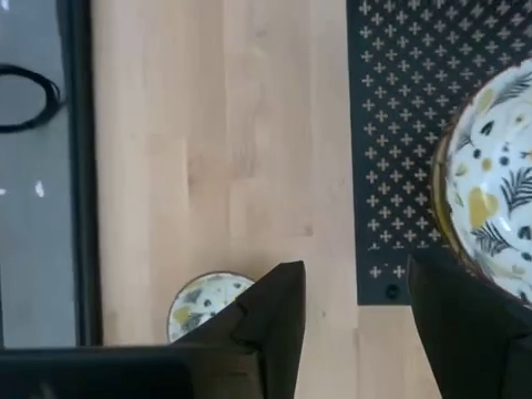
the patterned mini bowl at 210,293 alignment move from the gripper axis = Left by 5 in, down by 6 in.
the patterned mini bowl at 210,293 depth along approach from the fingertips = 8 in.
